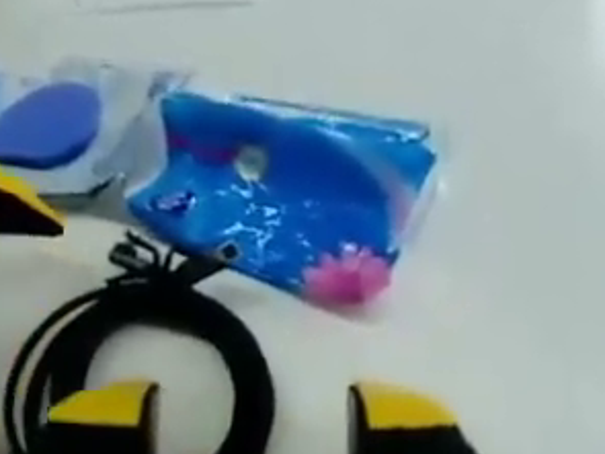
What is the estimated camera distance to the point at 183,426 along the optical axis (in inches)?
5.86

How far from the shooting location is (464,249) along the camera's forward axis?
0.187 meters

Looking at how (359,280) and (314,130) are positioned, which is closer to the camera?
(359,280)

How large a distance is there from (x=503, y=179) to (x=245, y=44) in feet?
0.686

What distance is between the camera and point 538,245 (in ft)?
0.603

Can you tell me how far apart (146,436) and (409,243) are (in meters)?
0.140

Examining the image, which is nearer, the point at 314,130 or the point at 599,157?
the point at 314,130

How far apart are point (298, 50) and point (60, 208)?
194mm

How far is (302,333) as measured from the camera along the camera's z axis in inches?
6.70

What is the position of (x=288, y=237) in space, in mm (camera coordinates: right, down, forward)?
(-6, 4, 188)

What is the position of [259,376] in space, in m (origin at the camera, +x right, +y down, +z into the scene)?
(-0.014, 0.054, 0.148)

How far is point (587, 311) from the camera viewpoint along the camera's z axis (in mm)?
161

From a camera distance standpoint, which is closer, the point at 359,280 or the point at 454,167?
the point at 359,280

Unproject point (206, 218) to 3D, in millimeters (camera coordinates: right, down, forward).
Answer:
(-44, -4, 193)

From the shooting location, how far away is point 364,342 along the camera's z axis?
0.166 meters

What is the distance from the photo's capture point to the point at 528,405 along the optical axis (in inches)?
5.61

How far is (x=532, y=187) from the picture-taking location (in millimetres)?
203

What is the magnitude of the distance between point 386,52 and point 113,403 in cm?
27.4

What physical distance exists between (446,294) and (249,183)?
103mm

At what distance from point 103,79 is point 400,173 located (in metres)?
0.216

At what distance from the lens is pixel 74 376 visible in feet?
0.495

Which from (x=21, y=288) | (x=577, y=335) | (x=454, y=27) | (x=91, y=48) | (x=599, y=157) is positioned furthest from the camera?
(x=91, y=48)

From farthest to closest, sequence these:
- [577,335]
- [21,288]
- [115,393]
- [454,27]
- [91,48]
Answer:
[91,48], [454,27], [21,288], [577,335], [115,393]
